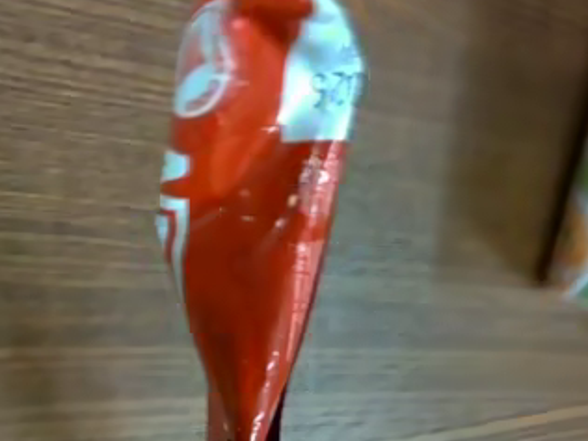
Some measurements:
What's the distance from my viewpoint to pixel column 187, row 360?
14cm
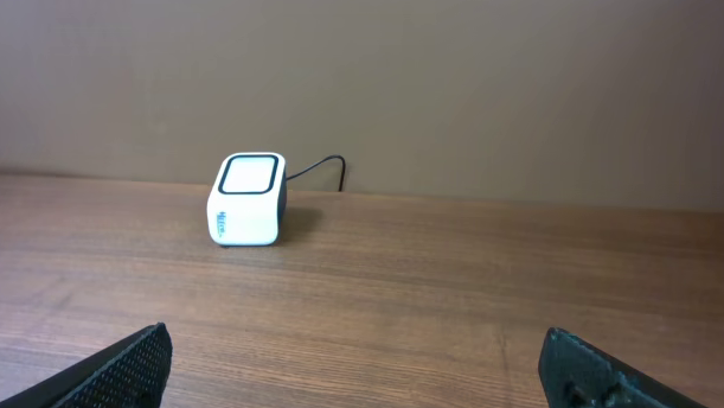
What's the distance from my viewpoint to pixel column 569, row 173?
58cm
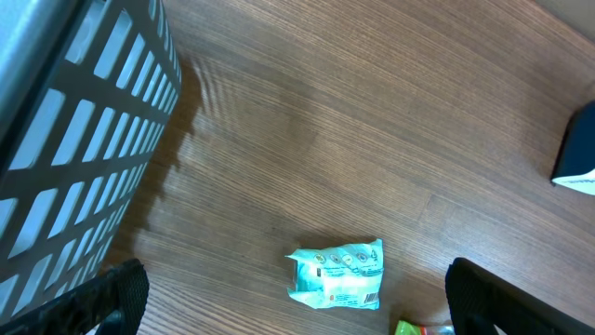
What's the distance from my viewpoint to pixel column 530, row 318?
6cm
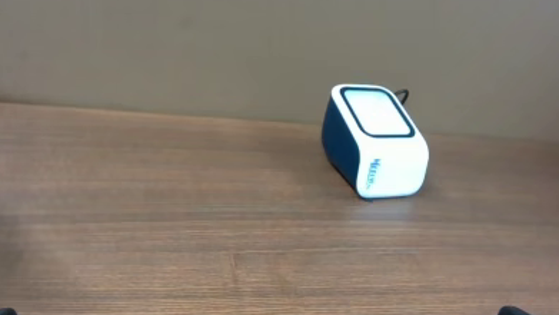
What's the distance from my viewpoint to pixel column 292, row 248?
41cm
